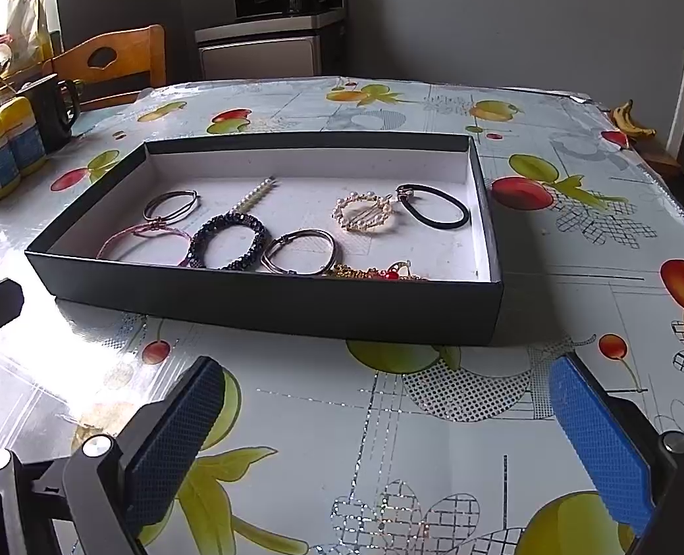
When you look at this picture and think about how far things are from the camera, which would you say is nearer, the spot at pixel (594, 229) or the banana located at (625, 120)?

spot at pixel (594, 229)

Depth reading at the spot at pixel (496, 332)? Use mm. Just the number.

195

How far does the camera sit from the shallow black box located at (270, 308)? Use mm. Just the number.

194

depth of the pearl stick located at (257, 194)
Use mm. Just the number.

311

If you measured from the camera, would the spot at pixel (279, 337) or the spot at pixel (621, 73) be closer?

spot at pixel (279, 337)

